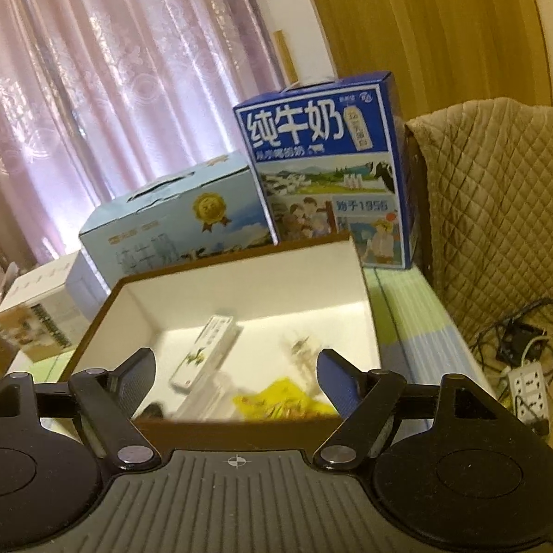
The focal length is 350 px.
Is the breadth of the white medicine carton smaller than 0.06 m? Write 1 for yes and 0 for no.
1
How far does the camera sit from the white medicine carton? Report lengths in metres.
0.450
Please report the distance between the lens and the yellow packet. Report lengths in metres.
0.370
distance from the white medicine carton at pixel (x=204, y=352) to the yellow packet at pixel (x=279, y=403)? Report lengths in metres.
0.128
